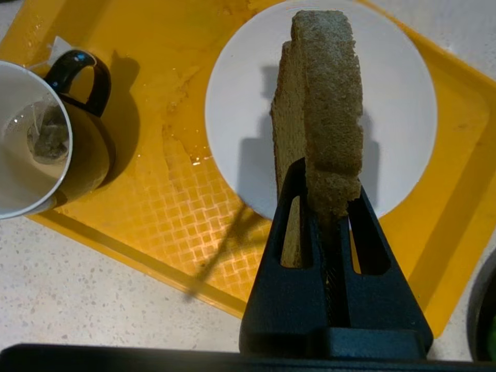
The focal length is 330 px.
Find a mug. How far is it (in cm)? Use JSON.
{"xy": [8, 139], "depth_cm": 24.1}
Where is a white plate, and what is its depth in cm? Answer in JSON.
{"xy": [400, 104], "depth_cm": 29.3}
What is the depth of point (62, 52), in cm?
21.3
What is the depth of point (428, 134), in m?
0.293
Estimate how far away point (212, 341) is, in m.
0.301
